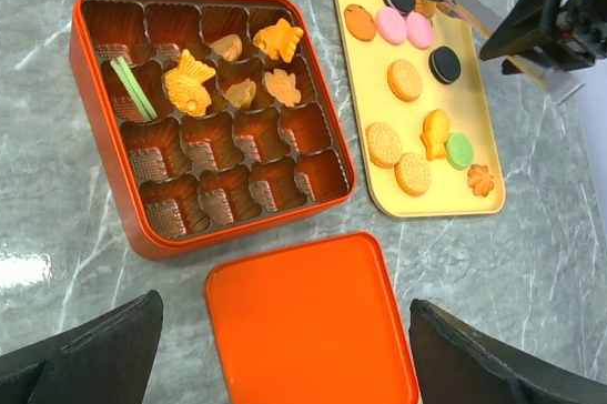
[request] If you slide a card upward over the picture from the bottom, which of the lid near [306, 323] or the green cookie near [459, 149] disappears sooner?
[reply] the lid
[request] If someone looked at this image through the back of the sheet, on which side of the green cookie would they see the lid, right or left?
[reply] right
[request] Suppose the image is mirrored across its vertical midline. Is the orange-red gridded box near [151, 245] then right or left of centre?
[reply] right
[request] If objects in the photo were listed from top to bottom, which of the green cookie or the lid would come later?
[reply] the lid
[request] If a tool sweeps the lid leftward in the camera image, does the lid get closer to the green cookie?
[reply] no
